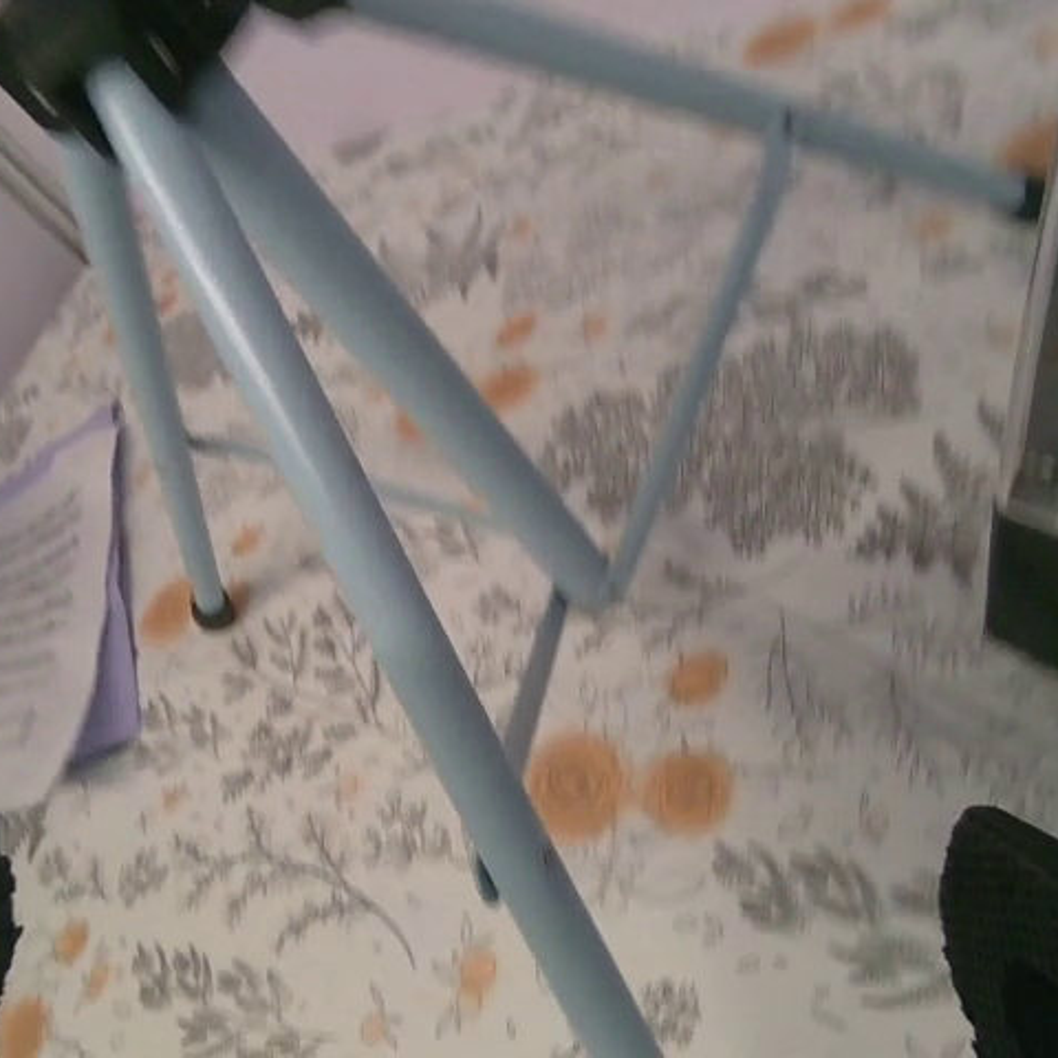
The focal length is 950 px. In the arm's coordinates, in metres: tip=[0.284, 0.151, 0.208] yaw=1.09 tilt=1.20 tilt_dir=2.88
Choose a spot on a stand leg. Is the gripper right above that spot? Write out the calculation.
Stand leg: at (307, 241)
Going straight down, the gripper lands: below the image
Gap right in the image ~ -0.031 m
Gap up in the image ~ 0.119 m
Image right, in the arm's axes = (cos(yaw), sin(yaw)) = (cos(1.09), sin(1.09)) = (0.462, 0.887)
Image up, in the arm's axes = (-sin(yaw), cos(yaw)) = (-0.887, 0.462)
Move = gap right * image right + gap up * image up = -0.031 * (0.462, 0.887) + 0.119 * (-0.887, 0.462) = (-0.120, 0.027) m
New position = tip + move = (0.284, 0.151) + (-0.120, 0.027) = (0.164, 0.178) m
Length of the move = sqrt((-0.120)**2 + 0.027**2) = 0.123 m
Lined up (within 0.02 m)? 0.123 >= 0.02, so no
